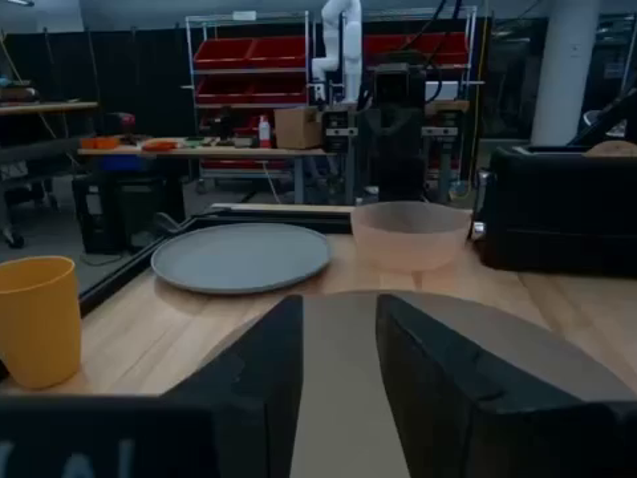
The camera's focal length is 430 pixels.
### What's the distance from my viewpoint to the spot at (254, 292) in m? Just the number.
0.55

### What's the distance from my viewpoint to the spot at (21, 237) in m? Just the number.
3.44

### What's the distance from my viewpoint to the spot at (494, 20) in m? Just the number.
4.94

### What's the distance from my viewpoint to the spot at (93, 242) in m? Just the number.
3.21

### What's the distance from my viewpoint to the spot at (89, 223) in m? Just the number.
3.17

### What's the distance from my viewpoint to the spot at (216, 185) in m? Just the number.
5.07

